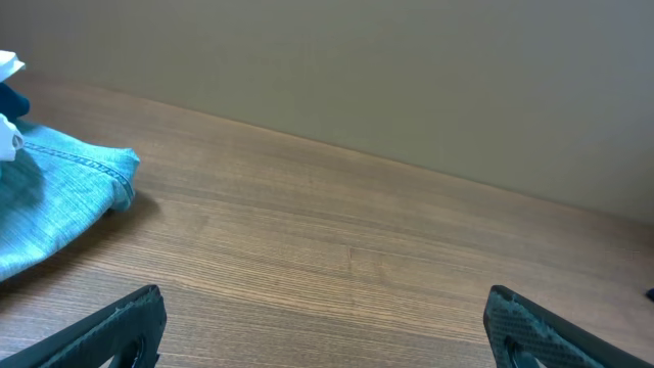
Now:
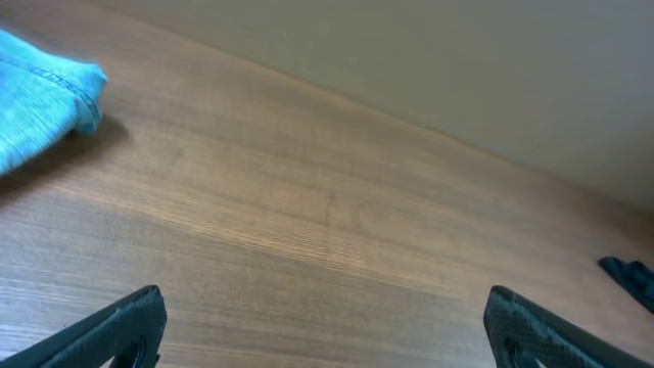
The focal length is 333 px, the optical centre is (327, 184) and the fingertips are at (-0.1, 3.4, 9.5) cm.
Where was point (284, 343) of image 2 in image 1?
out of view
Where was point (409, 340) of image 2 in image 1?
out of view
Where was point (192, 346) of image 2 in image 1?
out of view
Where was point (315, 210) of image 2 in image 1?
[337, 263]
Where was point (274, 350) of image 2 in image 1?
out of view
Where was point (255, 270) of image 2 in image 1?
[283, 330]
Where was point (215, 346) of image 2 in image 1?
out of view
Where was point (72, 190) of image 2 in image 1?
[109, 265]
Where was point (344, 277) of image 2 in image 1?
[373, 331]
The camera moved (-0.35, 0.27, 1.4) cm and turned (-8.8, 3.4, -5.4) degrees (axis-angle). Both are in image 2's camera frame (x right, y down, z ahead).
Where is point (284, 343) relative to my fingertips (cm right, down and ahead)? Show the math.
Match in image 1: out of view, so can't triangulate
Depth by eye ≈ 23.5 cm
Right of the camera = (x - centre x) * depth / focal length = (284 - 327) * 23.5 / 333 = -3.0 cm
Down from the camera = (y - centre y) * depth / focal length = (343 - 184) * 23.5 / 333 = 11.2 cm
From the fingertips = (right, down, depth) - fingertips = (-3.0, 11.2, 23.5) - (-0.1, 3.4, 9.5) = (-2.9, 7.8, 14.0) cm
Would closing now pinch that exact spot? no
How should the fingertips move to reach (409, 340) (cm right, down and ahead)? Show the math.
Match in image 1: out of view, so can't triangulate
Depth by eye ≈ 27.7 cm
Right of the camera = (x - centre x) * depth / focal length = (409 - 327) * 27.7 / 333 = 6.8 cm
Down from the camera = (y - centre y) * depth / focal length = (340 - 184) * 27.7 / 333 = 13.0 cm
From the fingertips = (right, down, depth) - fingertips = (6.8, 13.0, 27.7) - (-0.1, 3.4, 9.5) = (6.9, 9.6, 18.2) cm
Would closing now pinch that exact spot? no
